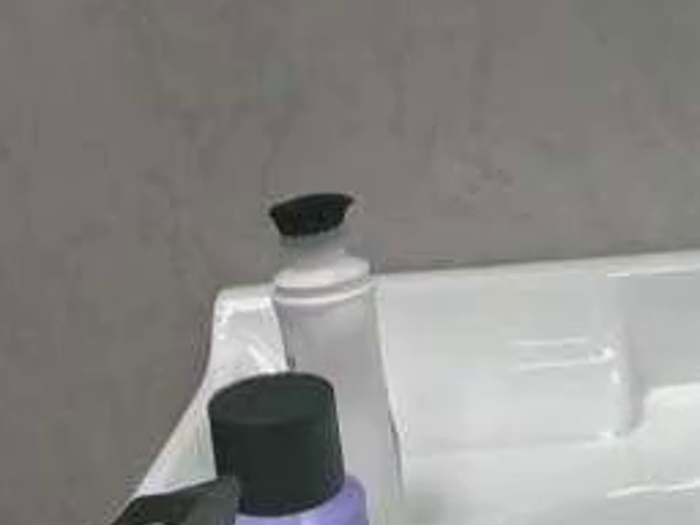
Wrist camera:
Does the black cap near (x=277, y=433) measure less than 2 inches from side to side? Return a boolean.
True
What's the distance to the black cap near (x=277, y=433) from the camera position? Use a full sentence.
The distance between the lens and the black cap near (x=277, y=433) is 10.6 inches.
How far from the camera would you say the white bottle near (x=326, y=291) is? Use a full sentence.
The z-distance from the camera to the white bottle near (x=326, y=291) is 15.3 inches.
